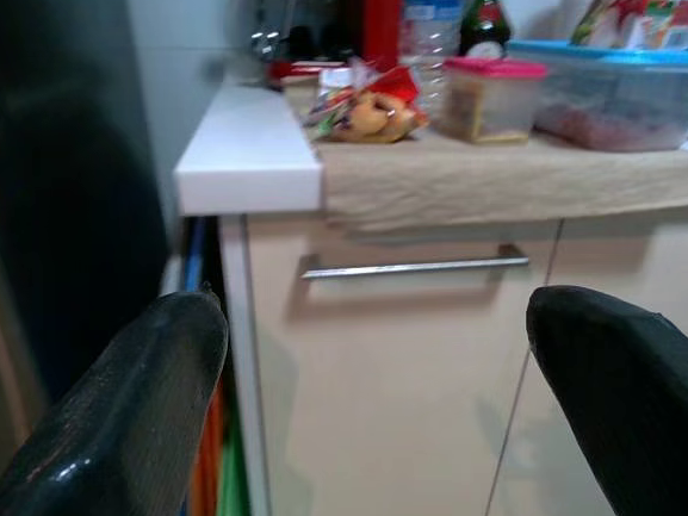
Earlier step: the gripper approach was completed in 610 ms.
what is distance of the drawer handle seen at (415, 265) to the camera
~42.6 centimetres
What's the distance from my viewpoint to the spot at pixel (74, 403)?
~6.1 centimetres
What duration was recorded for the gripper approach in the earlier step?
610 ms
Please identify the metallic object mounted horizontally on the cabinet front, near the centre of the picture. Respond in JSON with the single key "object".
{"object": "handle"}
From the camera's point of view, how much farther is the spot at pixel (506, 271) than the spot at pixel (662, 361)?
~37.7 centimetres
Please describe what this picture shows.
The picture shows a light-coloured kitchen cabinet beneath a countertop holding food packages, containers and bottles, with two dark gripper fingers in the foreground.
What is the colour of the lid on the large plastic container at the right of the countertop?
The lid is blue.
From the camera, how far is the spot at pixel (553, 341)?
~9.4 centimetres
